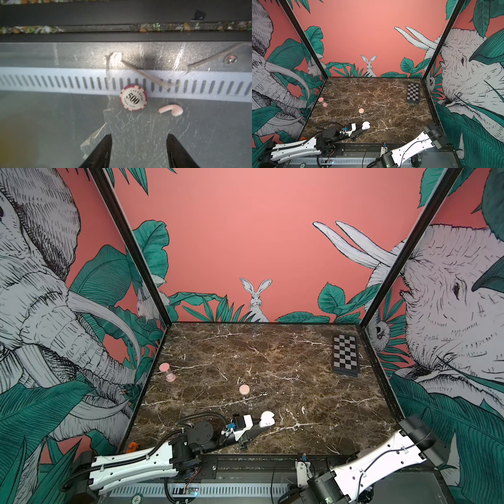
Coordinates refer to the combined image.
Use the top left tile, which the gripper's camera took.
What is the poker chip at (133, 97)'s position relative to the fingertips, in the tool frame? Answer: 0.2 inches left, 0.2 inches up and 2.2 inches forward.
Does the grey plate at (44, 121) appear on the left or right relative to the tool tip? Answer: Left.
Tool tip moves 6.2 inches along its heading. Still short of the grey plate at (44, 121) afterwards? Return a boolean. Answer: False
